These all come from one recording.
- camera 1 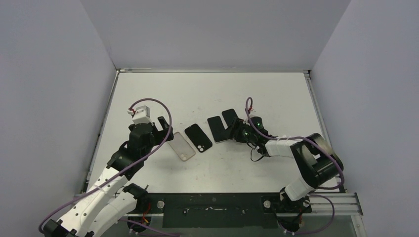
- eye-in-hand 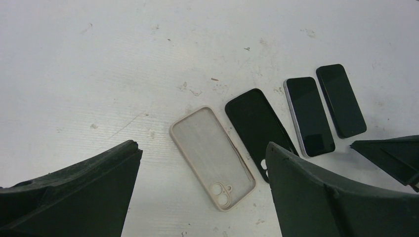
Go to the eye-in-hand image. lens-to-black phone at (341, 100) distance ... 414 mm
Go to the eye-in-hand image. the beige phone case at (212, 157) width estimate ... 78 mm
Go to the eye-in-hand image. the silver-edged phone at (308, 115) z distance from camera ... 383 mm
